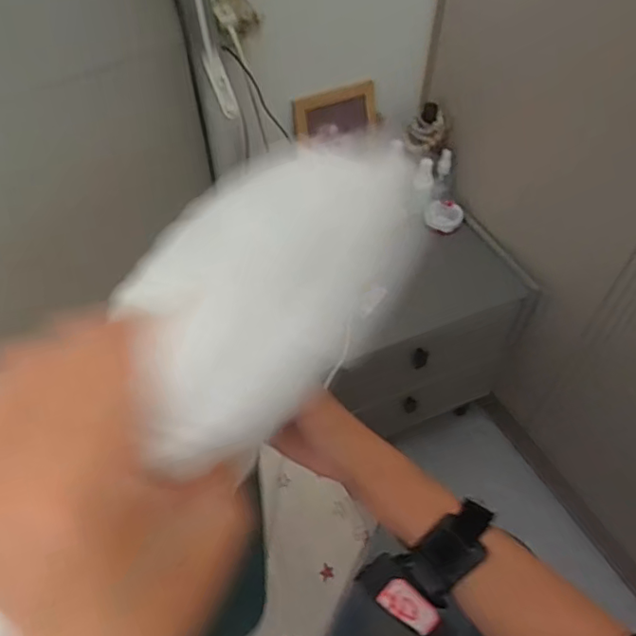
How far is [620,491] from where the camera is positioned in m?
0.938

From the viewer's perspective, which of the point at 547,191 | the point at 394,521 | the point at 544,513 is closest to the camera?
the point at 394,521

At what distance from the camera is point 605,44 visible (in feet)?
2.521

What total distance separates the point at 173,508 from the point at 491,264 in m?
0.944

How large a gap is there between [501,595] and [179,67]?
1.993 feet

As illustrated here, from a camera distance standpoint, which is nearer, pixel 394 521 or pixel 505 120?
pixel 394 521

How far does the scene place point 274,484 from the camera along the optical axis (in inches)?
25.73

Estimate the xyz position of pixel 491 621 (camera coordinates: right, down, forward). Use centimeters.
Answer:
(10.8, 18.9, 34.2)

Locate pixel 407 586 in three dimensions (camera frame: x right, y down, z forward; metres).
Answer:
(0.060, 0.183, 0.372)

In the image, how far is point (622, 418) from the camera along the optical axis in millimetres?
890

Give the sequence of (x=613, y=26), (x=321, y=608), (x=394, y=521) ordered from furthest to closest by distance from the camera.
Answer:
(x=613, y=26), (x=321, y=608), (x=394, y=521)

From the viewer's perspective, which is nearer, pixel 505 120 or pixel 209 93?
pixel 209 93

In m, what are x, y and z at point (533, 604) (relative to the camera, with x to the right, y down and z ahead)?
(0.129, 0.172, 0.332)

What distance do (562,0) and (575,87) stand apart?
0.369 ft

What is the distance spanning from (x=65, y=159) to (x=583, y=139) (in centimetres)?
69.4

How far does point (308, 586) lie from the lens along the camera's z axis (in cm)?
61.4

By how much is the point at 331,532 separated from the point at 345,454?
0.284 m

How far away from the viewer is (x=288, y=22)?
3.696 ft

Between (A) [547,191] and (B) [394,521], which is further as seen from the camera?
(A) [547,191]

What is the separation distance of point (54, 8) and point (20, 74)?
74 millimetres

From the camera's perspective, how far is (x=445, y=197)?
41.31 inches

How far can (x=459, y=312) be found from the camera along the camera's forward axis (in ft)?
3.705

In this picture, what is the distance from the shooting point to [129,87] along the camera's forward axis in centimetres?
63.8
